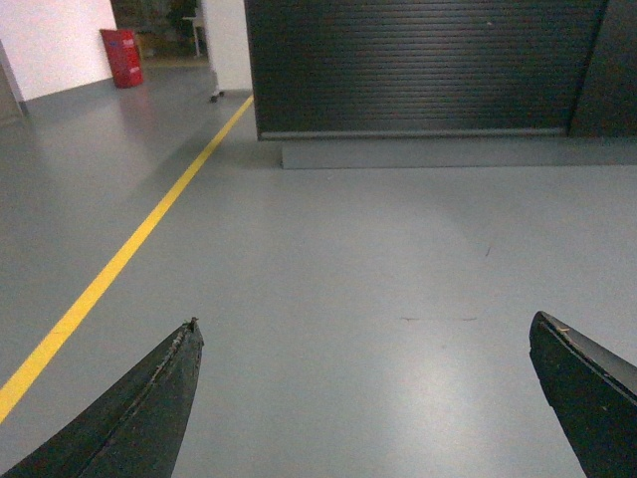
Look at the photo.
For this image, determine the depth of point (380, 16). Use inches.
59.5
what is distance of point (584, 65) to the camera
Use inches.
62.8
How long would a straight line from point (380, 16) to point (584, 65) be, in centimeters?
84.5
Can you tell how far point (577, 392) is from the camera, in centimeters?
8.1
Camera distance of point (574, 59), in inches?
62.4
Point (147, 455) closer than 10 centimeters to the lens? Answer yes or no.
Yes.
